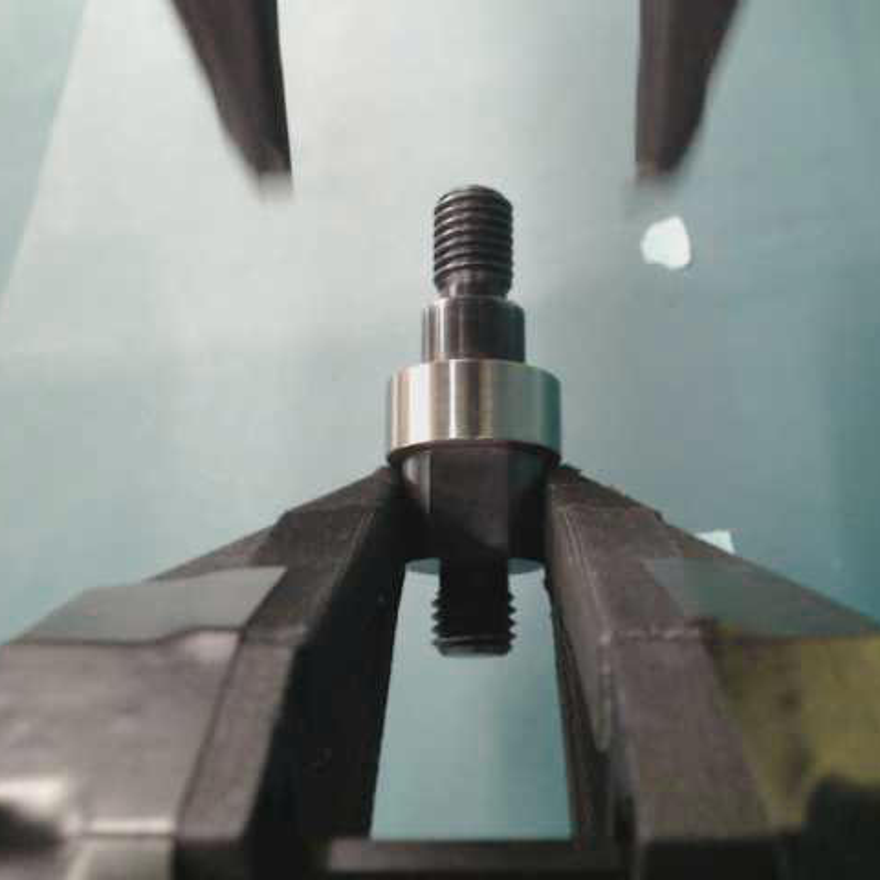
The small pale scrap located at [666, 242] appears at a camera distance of 28.4 centimetres.
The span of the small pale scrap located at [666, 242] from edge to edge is 1.2 centimetres.
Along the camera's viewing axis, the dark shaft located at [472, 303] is 15.9 centimetres out.
